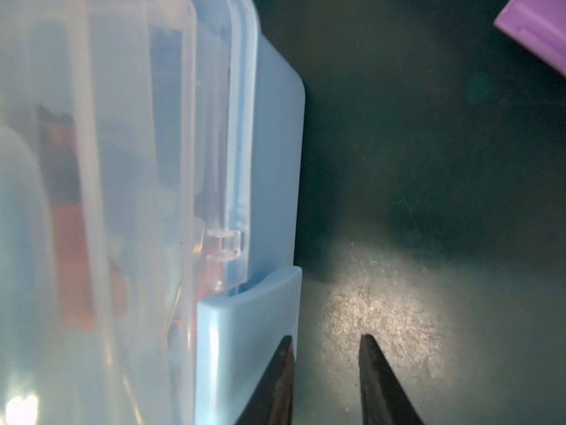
whats the distance gripper tips -> the blue latch seen at [243, 339]
Use m. Number only.
0.029
